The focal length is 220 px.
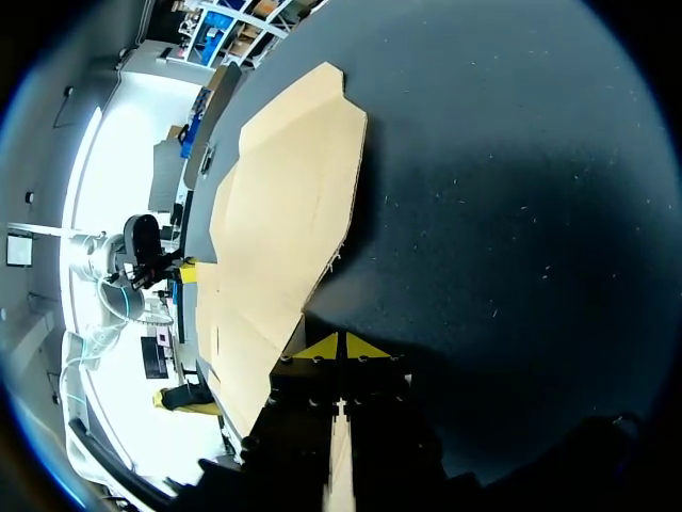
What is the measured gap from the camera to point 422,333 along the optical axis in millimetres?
76

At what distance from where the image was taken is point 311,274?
4.71 inches

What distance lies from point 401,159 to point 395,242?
0.04m

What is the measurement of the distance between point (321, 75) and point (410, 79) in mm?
89

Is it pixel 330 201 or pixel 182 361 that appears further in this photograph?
pixel 182 361

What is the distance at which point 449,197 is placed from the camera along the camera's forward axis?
0.07 m

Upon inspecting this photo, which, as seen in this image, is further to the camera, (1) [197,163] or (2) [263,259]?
(1) [197,163]

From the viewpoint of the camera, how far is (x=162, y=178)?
6.802ft

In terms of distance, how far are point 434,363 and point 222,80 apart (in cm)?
232.5

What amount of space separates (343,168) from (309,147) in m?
0.04

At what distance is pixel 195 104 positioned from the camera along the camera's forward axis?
208.0cm

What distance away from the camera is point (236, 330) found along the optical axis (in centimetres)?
20.4

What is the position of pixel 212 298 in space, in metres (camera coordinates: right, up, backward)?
(-0.181, -0.057, -0.270)

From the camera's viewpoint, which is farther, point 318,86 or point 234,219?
point 234,219

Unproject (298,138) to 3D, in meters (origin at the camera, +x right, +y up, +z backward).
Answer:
(-0.033, 0.087, -0.148)

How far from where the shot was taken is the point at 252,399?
0.18 meters

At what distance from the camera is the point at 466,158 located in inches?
2.69
